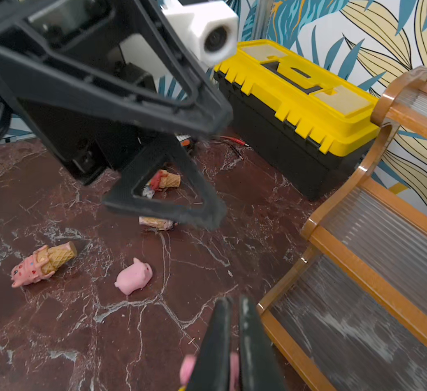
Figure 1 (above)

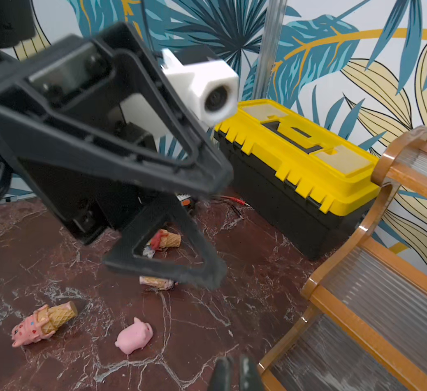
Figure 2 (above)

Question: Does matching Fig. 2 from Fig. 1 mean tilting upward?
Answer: yes

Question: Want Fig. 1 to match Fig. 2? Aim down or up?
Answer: up

